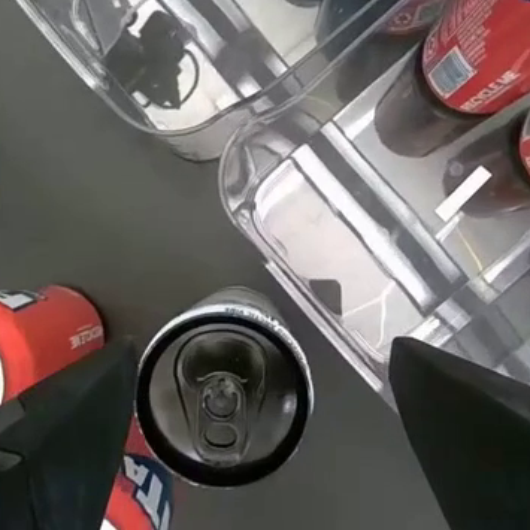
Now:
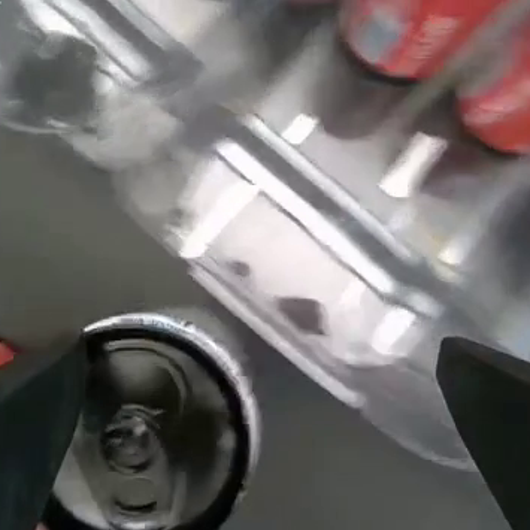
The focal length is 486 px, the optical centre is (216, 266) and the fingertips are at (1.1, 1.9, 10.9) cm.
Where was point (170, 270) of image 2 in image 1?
[243, 258]
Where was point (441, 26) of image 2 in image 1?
[507, 78]
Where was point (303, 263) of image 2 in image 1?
[352, 265]
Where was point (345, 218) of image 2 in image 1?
[396, 229]
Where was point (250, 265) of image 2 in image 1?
[305, 259]
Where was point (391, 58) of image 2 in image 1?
[459, 96]
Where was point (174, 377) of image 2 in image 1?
[259, 354]
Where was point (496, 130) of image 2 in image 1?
out of view
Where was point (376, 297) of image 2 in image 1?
[414, 306]
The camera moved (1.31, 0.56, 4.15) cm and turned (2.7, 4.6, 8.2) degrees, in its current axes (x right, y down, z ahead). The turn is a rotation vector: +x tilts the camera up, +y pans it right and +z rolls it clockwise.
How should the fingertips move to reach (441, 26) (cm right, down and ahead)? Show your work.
In image 1: (507, 78)
Lens distortion: small
Corrected for the turn = (507, 78) rotated by (-2.7, -4.6, -8.2) degrees = (426, 76)
Shift in y = 76 - 26 = 50 px
Pixels from centre = 76 - 266 = -190 px
Depth = (focal length * move down - pixels from centre * move ahead) / shift = (486 * 0.56 - (-190) * 4.15) / 50 = (272.16 - (-788.5)) / 50 = 1060.66 / 50 = 21.2 cm
Right of the camera: about 9.9 cm
Down from the camera: about -10.6 cm
Offset = (right, down, depth) - fingertips = (9.9, -10.6, 21.2) - (1.1, 1.9, 10.9) = (8.8, -12.5, 10.3) cm
Between the fingers? no
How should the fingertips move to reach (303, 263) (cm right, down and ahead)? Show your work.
In image 1: (352, 265)
Lens distortion: small
Corrected for the turn = (352, 265) rotated by (-2.7, -4.6, -8.2) degrees = (311, 271)
Shift in x = 311 - 303 = 8 px, too small to triangulate
Estimated depth: about 26.8 cm
Right of the camera = (x - centre x) * depth / focal length = (303 - 216) * 26.8 / 486 = 4.8 cm
Down from the camera = (y - centre y) * depth / focal length = (263 - 266) * 26.8 / 486 = -0.2 cm
Offset = (right, down, depth) - fingertips = (4.8, -0.2, 26.8) - (1.1, 1.9, 10.9) = (3.7, -2.1, 15.9) cm
Between the fingers? no
